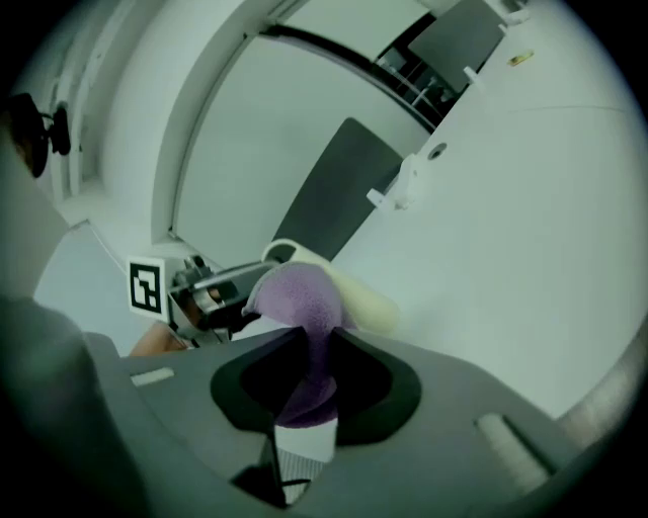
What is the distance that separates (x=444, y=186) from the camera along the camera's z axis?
0.240 metres

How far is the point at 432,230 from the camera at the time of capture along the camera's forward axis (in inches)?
9.13

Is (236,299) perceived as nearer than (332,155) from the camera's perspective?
Yes

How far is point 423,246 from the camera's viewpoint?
23.7cm

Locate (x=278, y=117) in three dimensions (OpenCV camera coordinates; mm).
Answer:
(-184, -604, 516)

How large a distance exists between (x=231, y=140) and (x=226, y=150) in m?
0.055

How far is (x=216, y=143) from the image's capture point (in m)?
0.566

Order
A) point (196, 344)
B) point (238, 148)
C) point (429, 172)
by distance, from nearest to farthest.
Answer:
point (196, 344)
point (429, 172)
point (238, 148)

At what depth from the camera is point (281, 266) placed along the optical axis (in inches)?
4.52

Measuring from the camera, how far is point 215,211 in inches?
29.19

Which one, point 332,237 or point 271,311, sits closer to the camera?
point 271,311

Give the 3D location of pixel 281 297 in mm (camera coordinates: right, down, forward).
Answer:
(-29, 30, 107)

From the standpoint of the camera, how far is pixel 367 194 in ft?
1.593

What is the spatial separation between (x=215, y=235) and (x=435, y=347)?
1050mm

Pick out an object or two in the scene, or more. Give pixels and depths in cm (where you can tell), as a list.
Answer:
- cloth (298, 304): 10.3 cm
- container (363, 304)

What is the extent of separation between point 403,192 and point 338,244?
31.1 centimetres

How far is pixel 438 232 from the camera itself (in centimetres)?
21.7

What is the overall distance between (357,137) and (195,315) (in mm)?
566
